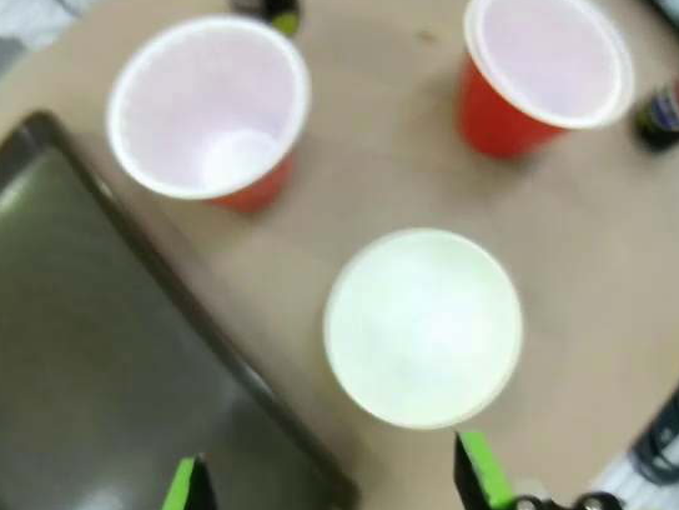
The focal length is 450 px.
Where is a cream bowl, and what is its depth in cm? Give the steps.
Pixel: (423, 326)
Edge pixels: (423, 229), (423, 429)
Apparent size = 429 - 229 = 200 px
True size ≈ 11.3 cm
Distance = focal length × true size / apparent size = 450 × 11.3 / 200 = 25.4 cm
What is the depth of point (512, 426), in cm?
28.9
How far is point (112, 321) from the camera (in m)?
0.299
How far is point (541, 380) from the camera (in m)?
0.289
